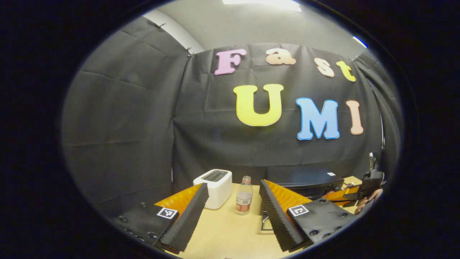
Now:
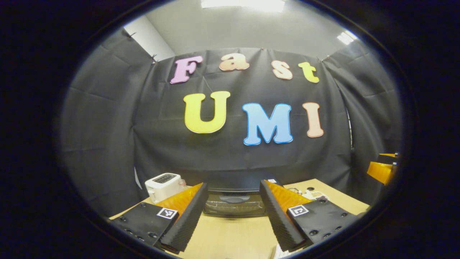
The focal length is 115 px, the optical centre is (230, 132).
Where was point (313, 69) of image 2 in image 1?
[349, 68]
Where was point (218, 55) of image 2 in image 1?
[260, 49]
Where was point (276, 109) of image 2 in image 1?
[325, 105]
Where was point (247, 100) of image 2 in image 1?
[298, 95]
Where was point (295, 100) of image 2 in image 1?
[340, 97]
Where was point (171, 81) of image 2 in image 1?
[216, 72]
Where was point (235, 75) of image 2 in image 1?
[284, 69]
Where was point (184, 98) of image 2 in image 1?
[234, 89]
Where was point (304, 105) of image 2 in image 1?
[347, 102]
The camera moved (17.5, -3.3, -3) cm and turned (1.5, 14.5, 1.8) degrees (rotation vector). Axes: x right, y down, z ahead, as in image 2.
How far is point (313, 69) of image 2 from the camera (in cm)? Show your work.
In image 1: (349, 68)
Lens distortion: too large to triangulate
Depth by eye ≈ 83.1 cm
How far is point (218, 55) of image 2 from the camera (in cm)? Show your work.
In image 1: (260, 49)
Lens distortion: too large to triangulate
Depth by eye ≈ 86.9 cm
